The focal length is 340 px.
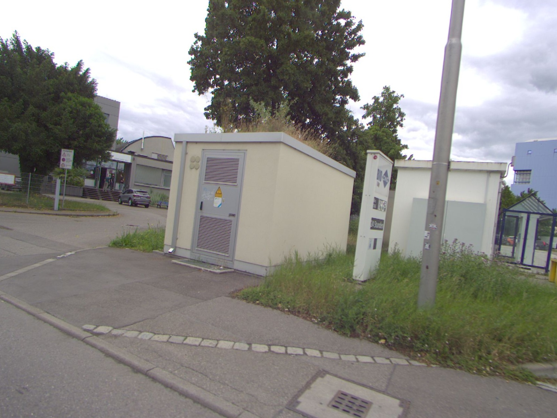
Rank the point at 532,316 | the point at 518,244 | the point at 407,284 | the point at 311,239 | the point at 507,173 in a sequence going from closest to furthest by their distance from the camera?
the point at 532,316 → the point at 407,284 → the point at 311,239 → the point at 507,173 → the point at 518,244

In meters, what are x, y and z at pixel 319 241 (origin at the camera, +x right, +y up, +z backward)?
(1.09, -0.84, -9.06)

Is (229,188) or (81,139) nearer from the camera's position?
(229,188)

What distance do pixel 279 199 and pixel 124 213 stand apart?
21066 mm

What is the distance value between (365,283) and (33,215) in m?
15.8

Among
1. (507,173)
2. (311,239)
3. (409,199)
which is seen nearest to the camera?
(311,239)

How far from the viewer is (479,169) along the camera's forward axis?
9436 mm

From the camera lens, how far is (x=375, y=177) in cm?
597

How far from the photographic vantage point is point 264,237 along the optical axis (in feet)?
22.9

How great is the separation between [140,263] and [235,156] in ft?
9.60

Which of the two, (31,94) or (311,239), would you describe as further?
(31,94)

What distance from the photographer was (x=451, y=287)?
536cm

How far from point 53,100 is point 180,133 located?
54.0ft

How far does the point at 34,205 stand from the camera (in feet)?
55.5

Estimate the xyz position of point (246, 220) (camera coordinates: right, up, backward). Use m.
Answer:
(-0.66, -0.23, -7.21)

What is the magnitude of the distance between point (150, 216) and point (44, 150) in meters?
7.67

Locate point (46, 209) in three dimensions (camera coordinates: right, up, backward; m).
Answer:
(-11.58, -0.02, -17.02)

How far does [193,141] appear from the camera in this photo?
8.04 metres

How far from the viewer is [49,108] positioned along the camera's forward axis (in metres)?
19.1

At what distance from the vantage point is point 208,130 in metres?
8.38

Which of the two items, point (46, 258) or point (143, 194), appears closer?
point (46, 258)

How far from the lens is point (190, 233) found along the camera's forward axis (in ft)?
26.1

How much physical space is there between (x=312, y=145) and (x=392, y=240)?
4218mm
